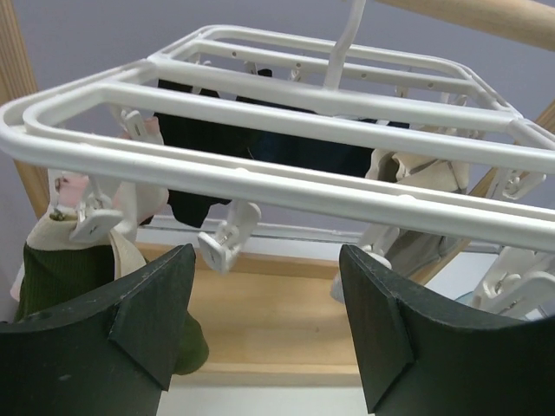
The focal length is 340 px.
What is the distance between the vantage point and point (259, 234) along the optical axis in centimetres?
81.2

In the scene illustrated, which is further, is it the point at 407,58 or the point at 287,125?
the point at 407,58

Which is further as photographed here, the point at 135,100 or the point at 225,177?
the point at 135,100

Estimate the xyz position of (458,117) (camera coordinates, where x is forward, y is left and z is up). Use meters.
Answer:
(0.267, -0.141, 0.076)

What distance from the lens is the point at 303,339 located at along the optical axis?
0.629m

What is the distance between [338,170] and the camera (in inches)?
18.53

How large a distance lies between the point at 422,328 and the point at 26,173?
0.376 meters

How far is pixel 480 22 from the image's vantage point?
26.2cm

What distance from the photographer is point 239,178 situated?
5.82 inches

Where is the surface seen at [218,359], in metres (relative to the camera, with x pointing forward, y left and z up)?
(0.565, 0.102, -0.245)

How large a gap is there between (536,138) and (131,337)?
0.967 ft

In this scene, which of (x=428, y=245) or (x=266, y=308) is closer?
(x=428, y=245)

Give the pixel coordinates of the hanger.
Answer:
(286, 185)

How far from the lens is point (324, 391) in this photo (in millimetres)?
572

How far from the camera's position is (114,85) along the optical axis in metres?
0.225

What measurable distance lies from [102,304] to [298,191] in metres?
0.090

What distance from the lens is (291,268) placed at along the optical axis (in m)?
0.707

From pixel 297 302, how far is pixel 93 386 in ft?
2.086
